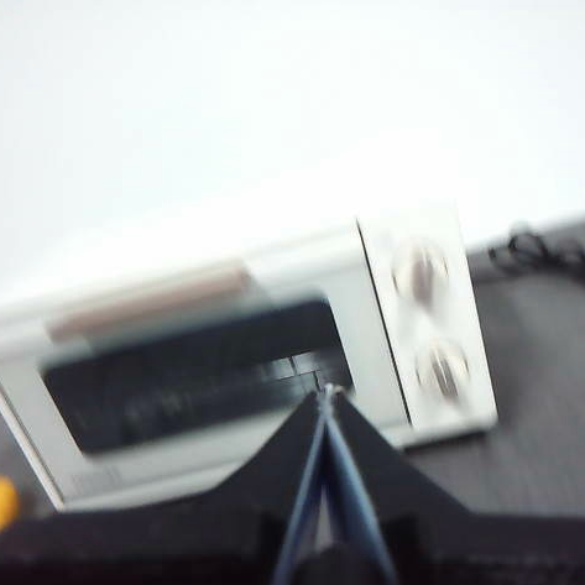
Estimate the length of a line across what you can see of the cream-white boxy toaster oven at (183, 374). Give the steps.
Real size ≈ 36.2 cm
Edge pixels: (2, 415), (475, 310)
Apparent size = sqrt((475 - 2)^2 + (415 - 310)^2) = 485 px
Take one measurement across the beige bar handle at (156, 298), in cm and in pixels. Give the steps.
Real size ≈ 14.6 cm
Edge pixels: (48, 329), (248, 273)
Apparent size = sqrt((248 - 48)^2 + (329 - 273)^2) = 208 px
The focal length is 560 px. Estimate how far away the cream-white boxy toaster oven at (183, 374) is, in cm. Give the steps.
Distance from the camera = focal length * real size / apparent size = 560 * 36.2 / 485 = 41.8 cm
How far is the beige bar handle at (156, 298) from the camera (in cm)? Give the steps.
Distance from the camera = focal length * real size / apparent size = 560 * 14.6 / 208 = 39.3 cm
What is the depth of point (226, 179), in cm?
79.3
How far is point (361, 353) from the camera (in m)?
0.409
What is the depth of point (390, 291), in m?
0.387
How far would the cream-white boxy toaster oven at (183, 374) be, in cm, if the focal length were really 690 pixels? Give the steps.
Distance from the camera = focal length * real size / apparent size = 690 * 36.2 / 485 = 51.5 cm
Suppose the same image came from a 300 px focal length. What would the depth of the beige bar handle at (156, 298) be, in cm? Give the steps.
Distance from the camera = focal length * real size / apparent size = 300 * 14.6 / 208 = 21.1 cm
